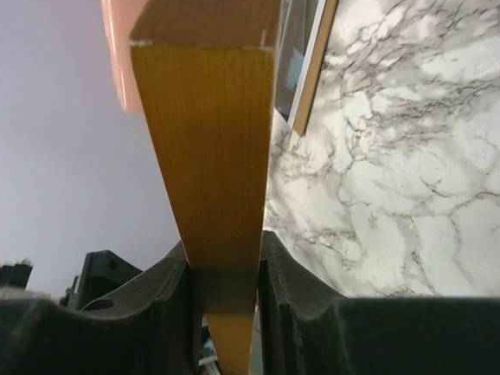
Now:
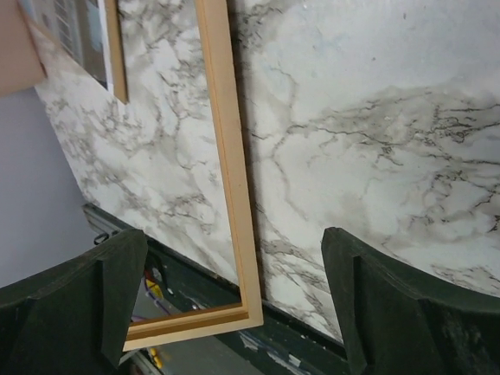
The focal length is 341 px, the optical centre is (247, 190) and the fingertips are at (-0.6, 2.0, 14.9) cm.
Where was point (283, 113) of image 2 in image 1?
[476, 178]
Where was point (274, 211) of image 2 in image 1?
[434, 266]
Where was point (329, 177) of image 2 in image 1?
out of view
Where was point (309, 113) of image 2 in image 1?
out of view
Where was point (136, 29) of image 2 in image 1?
[335, 78]
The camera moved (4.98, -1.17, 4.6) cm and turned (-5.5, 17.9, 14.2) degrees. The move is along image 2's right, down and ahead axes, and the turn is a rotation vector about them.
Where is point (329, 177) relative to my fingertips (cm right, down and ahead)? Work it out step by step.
Same point in image 1: out of view, so can't triangulate
Estimated depth ≈ 22.9 cm
Right of the camera = (x − centre x) × depth ÷ focal length = (329 − 247) × 22.9 ÷ 341 = 5.5 cm
Down from the camera = (y − centre y) × depth ÷ focal length = (177 − 190) × 22.9 ÷ 341 = -0.9 cm
Offset = (right, down, depth) − fingertips = (5.5, -0.9, 22.9) − (-0.6, 2.0, 14.9) = (6.1, -2.9, 8.0) cm
Would the fingertips close on that exact spot? no
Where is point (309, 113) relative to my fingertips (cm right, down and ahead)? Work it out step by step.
Same point in image 1: out of view, so can't triangulate
Estimated depth ≈ 21.9 cm
Right of the camera = (x − centre x) × depth ÷ focal length = (309 − 247) × 21.9 ÷ 341 = 4.0 cm
Down from the camera = (y − centre y) × depth ÷ focal length = (113 − 190) × 21.9 ÷ 341 = -4.9 cm
Offset = (right, down, depth) − fingertips = (4.0, -4.9, 21.9) − (-0.6, 2.0, 14.9) = (4.6, -6.9, 7.0) cm
Would the fingertips close on that exact spot? no
